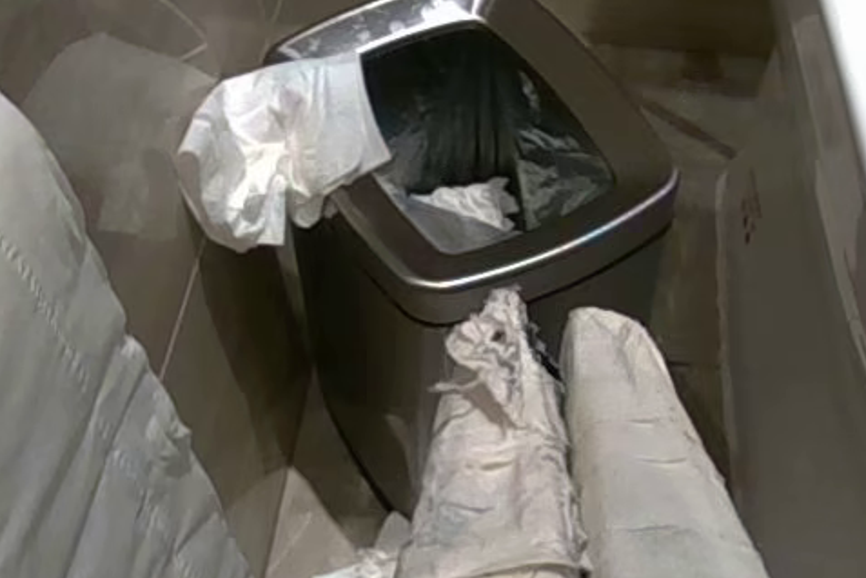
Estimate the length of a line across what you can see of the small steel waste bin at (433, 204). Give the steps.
True span: about 21.7 cm
Opposite edges: (306, 309), (602, 66)
Span in pixels = sqrt((602 - 306)^2 + (309 - 66)^2) = 383 px
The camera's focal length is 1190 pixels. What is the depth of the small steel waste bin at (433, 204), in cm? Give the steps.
Depth = focal length * true span / span in pixels = 1190 * 21.7 / 383 = 67.4 cm
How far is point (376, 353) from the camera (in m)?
0.660
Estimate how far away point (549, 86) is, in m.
0.671
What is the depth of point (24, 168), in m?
0.224
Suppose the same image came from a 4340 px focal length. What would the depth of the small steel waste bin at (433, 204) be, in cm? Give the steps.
Depth = focal length * true span / span in pixels = 4340 * 21.7 / 383 = 245.9 cm
